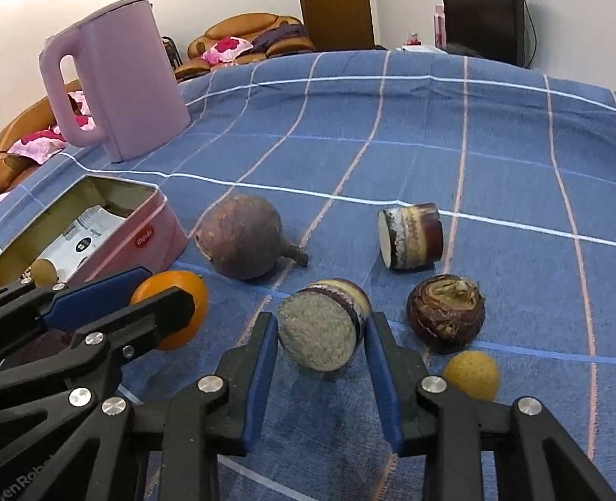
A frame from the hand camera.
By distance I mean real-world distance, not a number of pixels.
The estimated distance from the spot at pixel (156, 82) to the spot at pixel (105, 331) is 38.3 cm.
The camera is separated from the spot at pixel (170, 166) by 32.9 cm.
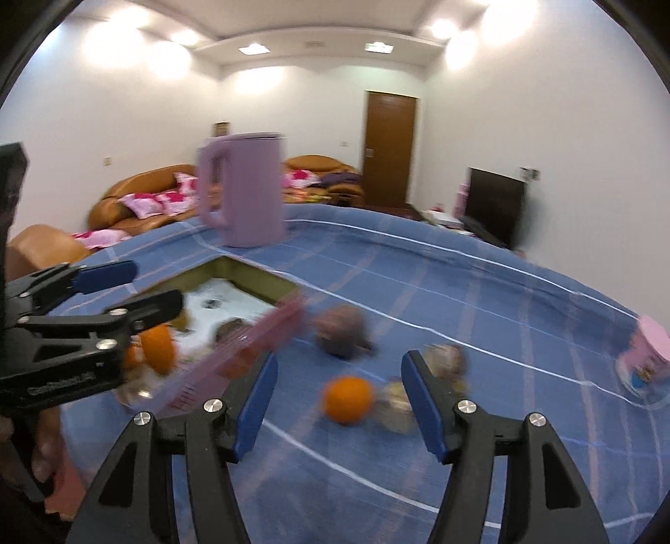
The estimated distance from the spot at pixel (336, 433) to the spot at pixel (322, 332) is 8.9 cm.
The camera is separated from the spot at pixel (322, 332) by 22.4 cm.
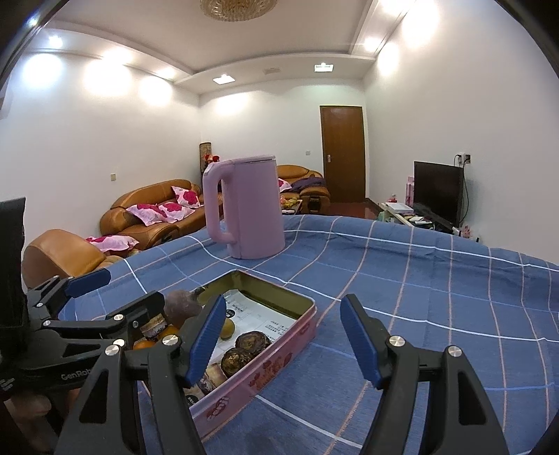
The estimated distance from the spot at pixel (133, 148) to the spot at pixel (193, 107) is 208.3 cm.
The camera is separated from the spot at pixel (277, 140) by 401.6 cm.
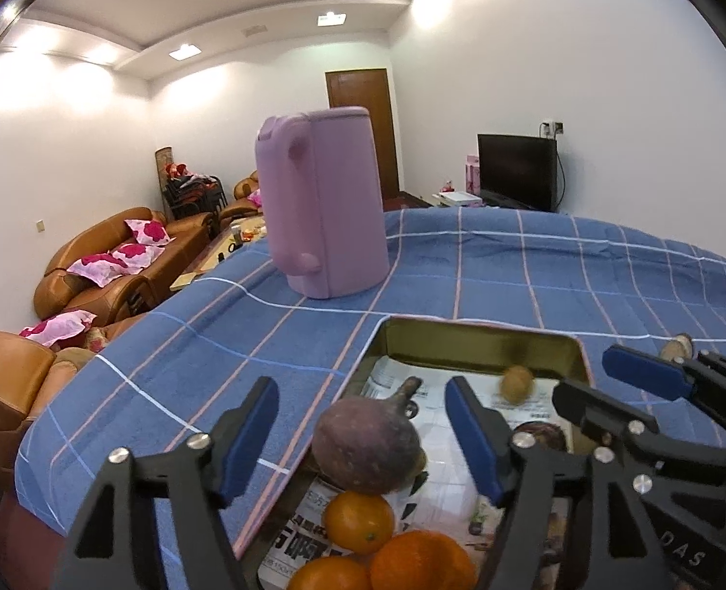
The estimated distance from the spot at pixel (340, 72) to the spot at pixel (608, 209) is 385.9 cm.
The camera is separated from the spot at pixel (608, 209) by 105.7 cm.
